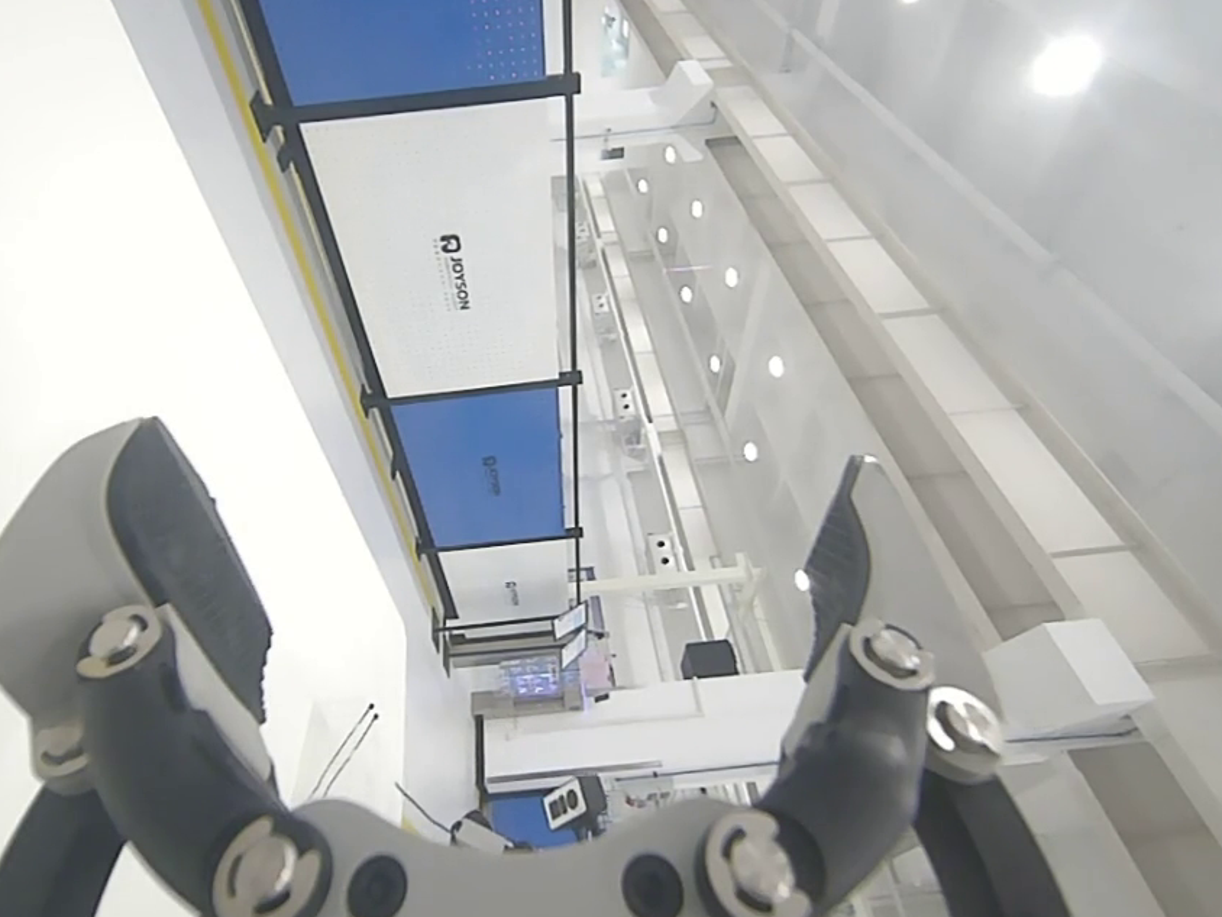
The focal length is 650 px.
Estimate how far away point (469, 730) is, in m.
4.649
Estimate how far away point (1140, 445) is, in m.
3.776
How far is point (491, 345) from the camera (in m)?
2.799
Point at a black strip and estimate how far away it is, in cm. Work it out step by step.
Pixel: (548, 87)
Opposite edges: (271, 119), (581, 83)
Apparent size = √((581 - 271)² + (119 - 83)²) = 312 px
Physical size ≈ 105.9 cm
Distance from the camera = focal length · physical size / apparent size = 650 · 105.9 / 312 = 220.6 cm
